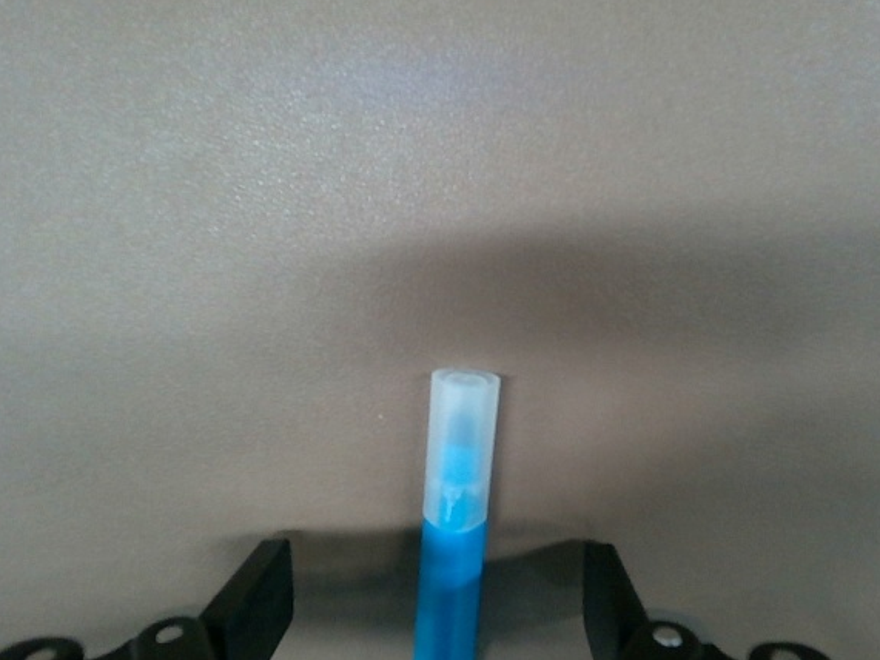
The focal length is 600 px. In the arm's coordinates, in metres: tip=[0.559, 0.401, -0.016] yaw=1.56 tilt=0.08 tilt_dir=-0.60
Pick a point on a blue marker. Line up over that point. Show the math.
Blue marker: pixel (452, 579)
Where the gripper would land: (444, 565)
Error right in the image ≈ 0.004 m
Error up in the image ≈ 0.009 m (measured in the arm's xy plane; from this camera angle, the point appears below the landing spot)
Image right, in the arm's axes = (cos(yaw), sin(yaw)) = (cos(1.56), sin(1.56)) = (0.011, 1.000)
Image up, in the arm's axes = (-sin(yaw), cos(yaw)) = (-1.000, 0.011)
Move = error right × image right + error up × image up = 0.004 × (0.011, 1.000) + 0.009 × (-1.000, 0.011) = (-0.009, 0.004) m
Goal = tip + move = (0.559, 0.401) + (-0.009, 0.004) = (0.550, 0.405) m
Length of the move = √((-0.009)² + 0.004²) = 0.010 m
Already lined up (within 0.02 m)? 0.010 < 0.02, so yes
